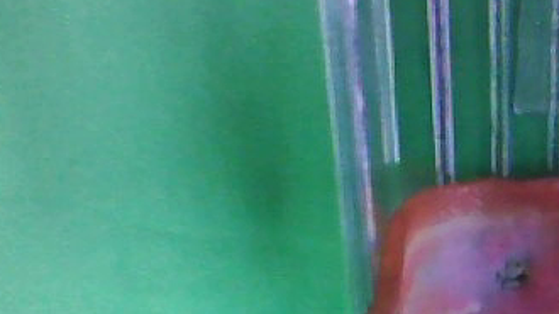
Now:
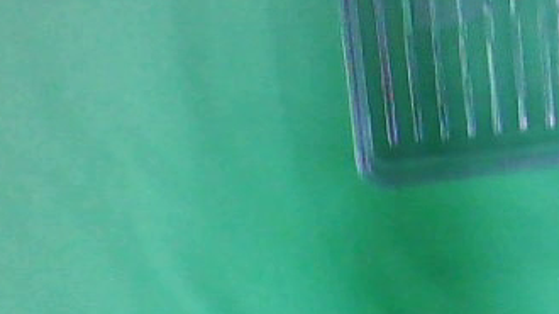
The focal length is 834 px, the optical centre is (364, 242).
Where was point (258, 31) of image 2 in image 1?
[188, 128]
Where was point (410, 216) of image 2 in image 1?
out of view
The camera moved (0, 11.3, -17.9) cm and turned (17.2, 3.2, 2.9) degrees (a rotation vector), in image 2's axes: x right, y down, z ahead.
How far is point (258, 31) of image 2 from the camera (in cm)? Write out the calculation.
In image 1: (188, 128)
Lens distortion: small
With the camera's turn undone = (188, 128) rotated by (-17.2, -3.2, -2.9) degrees = (138, 391)
Parallax in y = 391 − 31 = 360 px
Pixels from centre = 391 − 242 = 149 px
Depth = (focal length × move down − pixels from centre × move ahead) / parallax = (834 × 11.3 − 149 × (-17.9)) / 360 = (9424.2 − (-2667.1)) / 360 = 12091.3 / 360 = 33.6 cm
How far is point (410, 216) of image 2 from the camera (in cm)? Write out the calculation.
In image 1: out of view, so can't triangulate
Estimated depth ≈ 35.0 cm
